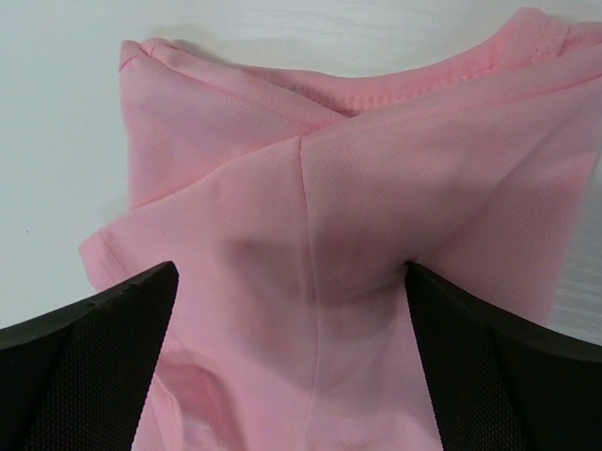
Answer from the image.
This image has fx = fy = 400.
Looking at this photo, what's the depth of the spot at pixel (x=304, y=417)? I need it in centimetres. About 16.9 centimeters.
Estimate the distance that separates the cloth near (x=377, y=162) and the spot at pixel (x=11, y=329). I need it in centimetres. About 11.1 centimeters.
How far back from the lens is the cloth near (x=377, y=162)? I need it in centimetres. About 13.4 centimeters.
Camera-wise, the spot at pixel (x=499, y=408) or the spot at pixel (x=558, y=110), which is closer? The spot at pixel (x=499, y=408).
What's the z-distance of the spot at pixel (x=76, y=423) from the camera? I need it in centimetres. About 8.7 centimeters.
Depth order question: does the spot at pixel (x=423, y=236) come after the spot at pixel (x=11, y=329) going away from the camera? Yes.
